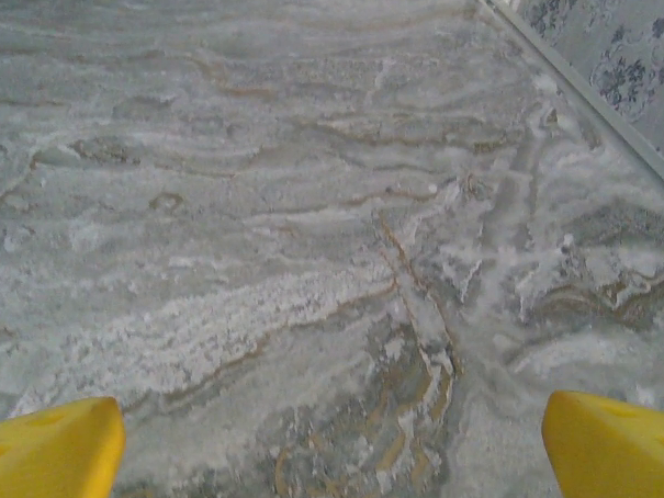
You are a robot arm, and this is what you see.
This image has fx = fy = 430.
> Say which is more distant from the camera: the spot at pixel 108,480 or the spot at pixel 306,329.
spot at pixel 306,329
> Range to the spot at pixel 288,92? (in inches) Just the number.
9.9
> Tell me which of the spot at pixel 245,346 and the spot at pixel 380,189 sits nearer to the lens.
spot at pixel 245,346
> Estimate the camera's range to the spot at pixel 289,353. (in inches) Just the number.
6.0
> what is distance of the spot at pixel 131,176 to the camera
(in inches) Just the number.
8.1
> Give the 3D distance separating the spot at pixel 288,92 and the spot at pixel 245,346. (in inches) Just the number.
6.3
> Give me the direct distance from the spot at pixel 380,189 to the spot at pixel 289,353. (in inches) Just the number.
3.6
> Determine the distance from the spot at pixel 108,480 to the spot at pixel 306,329. (in inches) Just the number.
3.2
